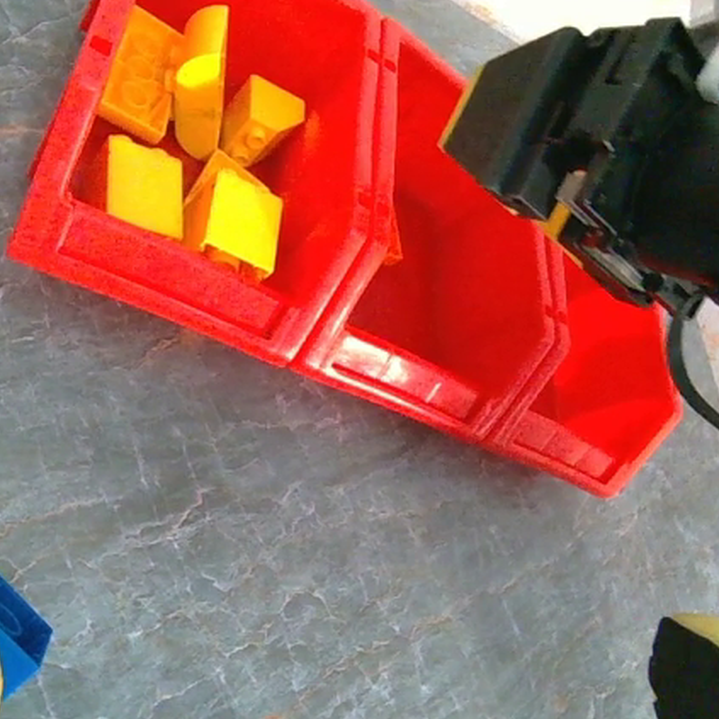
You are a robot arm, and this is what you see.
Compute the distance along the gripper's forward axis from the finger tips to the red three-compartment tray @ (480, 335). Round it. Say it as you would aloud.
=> twenty-eight centimetres
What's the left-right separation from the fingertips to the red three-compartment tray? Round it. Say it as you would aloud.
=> nine centimetres right
